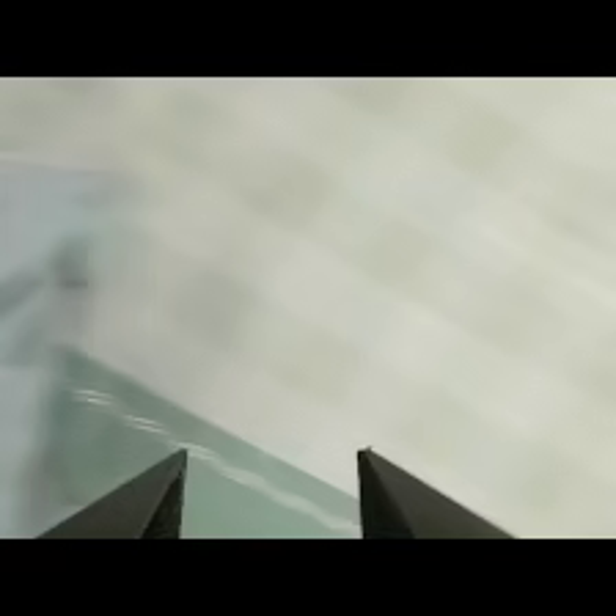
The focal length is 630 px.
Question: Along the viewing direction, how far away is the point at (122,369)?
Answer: 36.6 cm.

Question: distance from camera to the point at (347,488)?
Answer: 37.1 cm.

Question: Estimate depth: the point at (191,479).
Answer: 36.8 cm.

